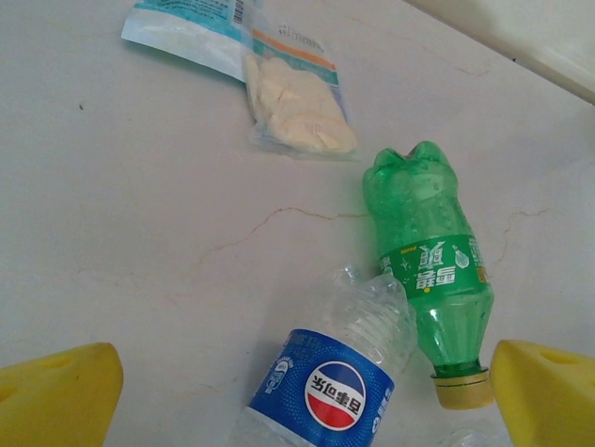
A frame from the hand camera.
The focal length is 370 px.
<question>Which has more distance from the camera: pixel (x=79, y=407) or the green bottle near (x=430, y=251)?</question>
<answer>green bottle near (x=430, y=251)</answer>
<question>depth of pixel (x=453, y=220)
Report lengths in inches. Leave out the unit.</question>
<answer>8.6</answer>
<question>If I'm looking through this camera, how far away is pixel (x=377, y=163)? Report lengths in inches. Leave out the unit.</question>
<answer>9.6</answer>
